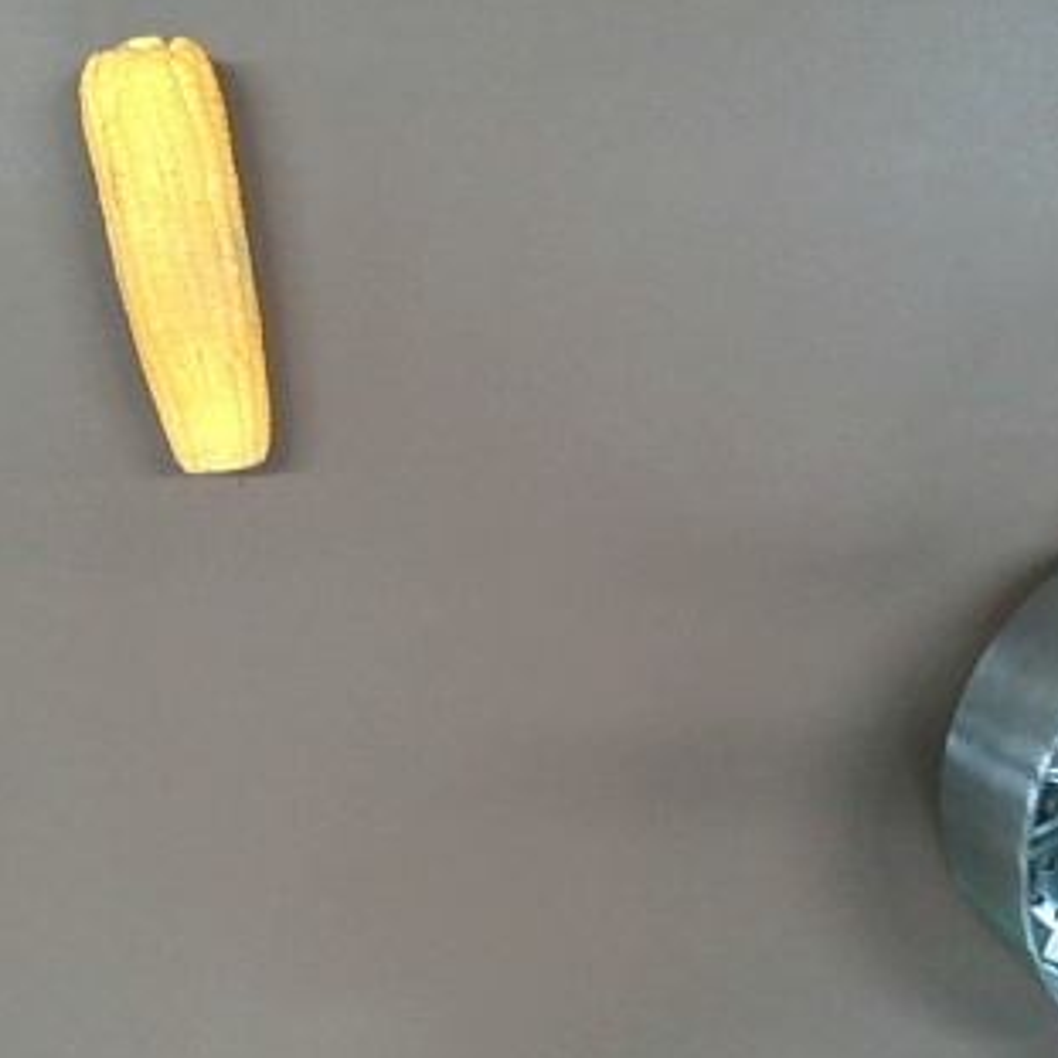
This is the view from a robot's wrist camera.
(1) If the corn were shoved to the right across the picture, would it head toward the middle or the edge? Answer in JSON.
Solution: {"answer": "the middle"}
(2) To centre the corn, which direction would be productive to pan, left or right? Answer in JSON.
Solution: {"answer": "left"}
